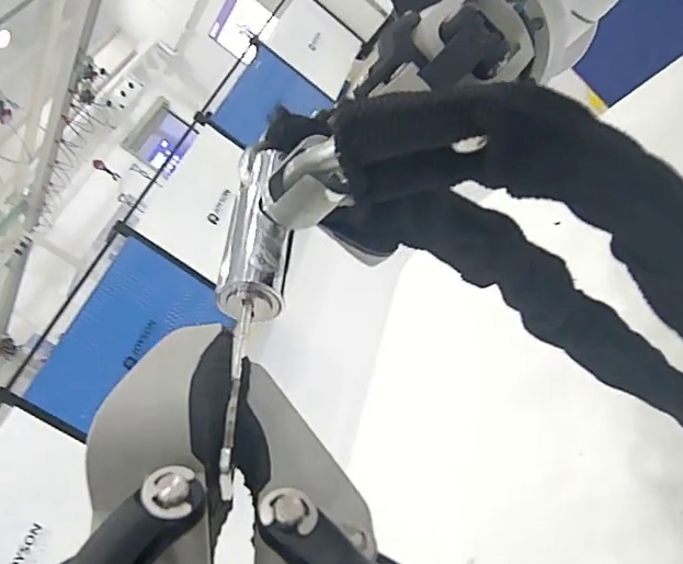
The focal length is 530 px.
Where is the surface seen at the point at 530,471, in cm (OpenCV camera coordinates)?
(13.5, 13.5, 38.8)

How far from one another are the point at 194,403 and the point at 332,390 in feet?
6.789

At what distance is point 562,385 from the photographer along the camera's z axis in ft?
1.380

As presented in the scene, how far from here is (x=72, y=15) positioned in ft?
17.797

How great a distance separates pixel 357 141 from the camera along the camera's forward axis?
0.137 metres

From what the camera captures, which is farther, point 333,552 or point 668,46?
point 668,46

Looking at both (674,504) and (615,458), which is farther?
(615,458)

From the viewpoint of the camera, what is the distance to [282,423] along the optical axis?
10.8 centimetres

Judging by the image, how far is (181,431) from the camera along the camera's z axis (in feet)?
0.318

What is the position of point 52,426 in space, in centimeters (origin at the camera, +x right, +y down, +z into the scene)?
(-156.4, 76.4, 255.8)

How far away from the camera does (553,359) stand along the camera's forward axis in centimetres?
44.8

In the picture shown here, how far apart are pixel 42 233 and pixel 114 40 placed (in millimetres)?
2493

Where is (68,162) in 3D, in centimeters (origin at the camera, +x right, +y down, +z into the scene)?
(-289.8, -131.9, 542.7)

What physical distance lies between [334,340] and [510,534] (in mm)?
2085

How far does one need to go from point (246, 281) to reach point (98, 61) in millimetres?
6921

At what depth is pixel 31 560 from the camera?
7.167 ft

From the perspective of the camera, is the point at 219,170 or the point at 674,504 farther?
the point at 219,170

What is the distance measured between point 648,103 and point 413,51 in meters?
0.431

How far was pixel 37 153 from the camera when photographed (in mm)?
5399

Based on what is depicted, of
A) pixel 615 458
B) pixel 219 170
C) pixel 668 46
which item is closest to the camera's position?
pixel 615 458

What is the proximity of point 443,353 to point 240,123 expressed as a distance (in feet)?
14.535

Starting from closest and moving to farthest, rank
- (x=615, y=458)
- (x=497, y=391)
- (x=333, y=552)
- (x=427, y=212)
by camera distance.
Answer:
(x=333, y=552), (x=427, y=212), (x=615, y=458), (x=497, y=391)

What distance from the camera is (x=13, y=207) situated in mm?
5233
